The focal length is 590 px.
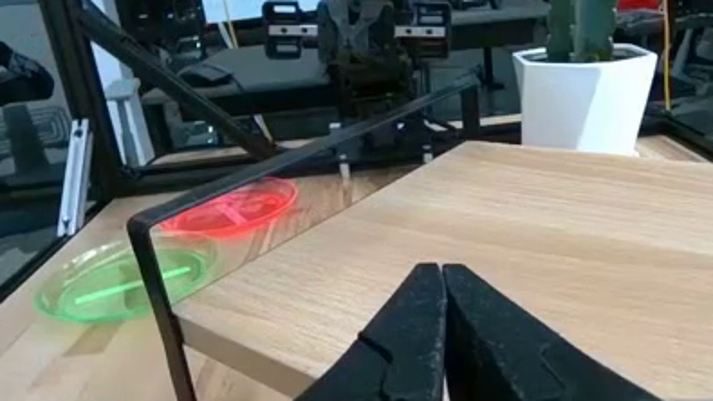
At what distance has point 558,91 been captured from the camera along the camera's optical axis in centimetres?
55.7

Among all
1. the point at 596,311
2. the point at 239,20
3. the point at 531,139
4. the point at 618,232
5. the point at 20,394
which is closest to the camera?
the point at 596,311

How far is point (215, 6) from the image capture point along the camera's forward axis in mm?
3441

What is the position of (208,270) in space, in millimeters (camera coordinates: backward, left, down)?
(-561, 138, 65)

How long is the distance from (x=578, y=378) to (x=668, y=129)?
0.79 metres

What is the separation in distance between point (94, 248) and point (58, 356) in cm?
20.9

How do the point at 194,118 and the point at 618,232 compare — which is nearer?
the point at 618,232

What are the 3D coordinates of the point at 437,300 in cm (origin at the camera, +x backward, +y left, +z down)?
(-8.6, -1.2, 1.5)

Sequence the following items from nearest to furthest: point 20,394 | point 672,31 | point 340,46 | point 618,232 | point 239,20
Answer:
point 618,232 < point 20,394 < point 340,46 < point 672,31 < point 239,20

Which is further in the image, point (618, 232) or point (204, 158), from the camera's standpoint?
point (204, 158)

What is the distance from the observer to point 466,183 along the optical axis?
27.7 centimetres

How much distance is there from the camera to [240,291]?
0.20 m

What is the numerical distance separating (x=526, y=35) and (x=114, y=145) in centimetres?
74.3

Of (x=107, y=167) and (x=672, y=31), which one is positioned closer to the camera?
(x=107, y=167)

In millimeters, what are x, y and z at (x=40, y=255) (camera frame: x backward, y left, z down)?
(-642, 335, 58)

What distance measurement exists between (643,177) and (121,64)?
0.71 meters

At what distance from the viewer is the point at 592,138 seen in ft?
1.85

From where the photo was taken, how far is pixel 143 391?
40.2 cm

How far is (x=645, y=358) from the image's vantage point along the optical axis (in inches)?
5.74

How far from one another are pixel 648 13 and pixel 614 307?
2.78 m

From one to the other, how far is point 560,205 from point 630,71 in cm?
36.8

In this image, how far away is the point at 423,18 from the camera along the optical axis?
568mm

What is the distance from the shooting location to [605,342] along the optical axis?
155 mm
